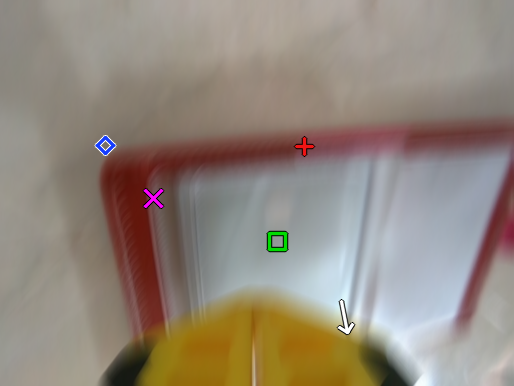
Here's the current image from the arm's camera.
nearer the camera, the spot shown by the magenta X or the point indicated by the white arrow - the point indicated by the white arrow
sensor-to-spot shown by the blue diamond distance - 9 cm
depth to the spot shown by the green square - 11 cm
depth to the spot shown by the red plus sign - 10 cm
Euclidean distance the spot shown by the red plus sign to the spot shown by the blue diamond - 6 cm
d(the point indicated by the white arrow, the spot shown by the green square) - 4 cm
